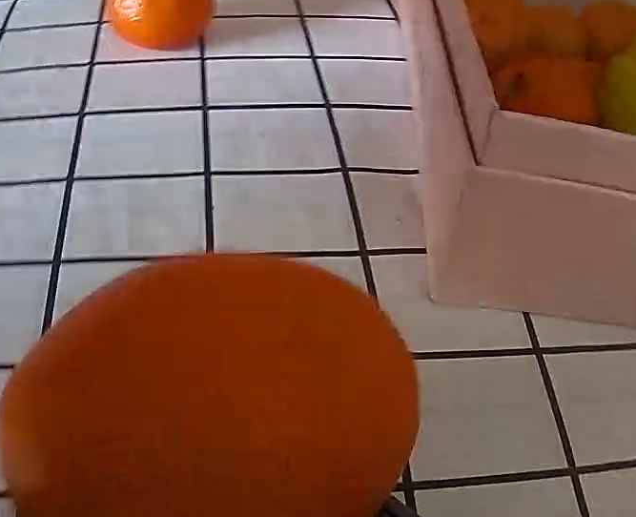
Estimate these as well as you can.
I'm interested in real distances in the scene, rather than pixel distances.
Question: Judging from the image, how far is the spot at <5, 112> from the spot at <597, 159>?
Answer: approx. 21.6 cm

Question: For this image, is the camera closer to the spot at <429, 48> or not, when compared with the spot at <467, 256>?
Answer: no

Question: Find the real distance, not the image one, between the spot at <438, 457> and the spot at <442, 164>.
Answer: approx. 8.5 cm

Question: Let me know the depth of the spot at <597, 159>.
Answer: approx. 17.1 cm

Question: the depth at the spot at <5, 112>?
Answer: approx. 26.0 cm

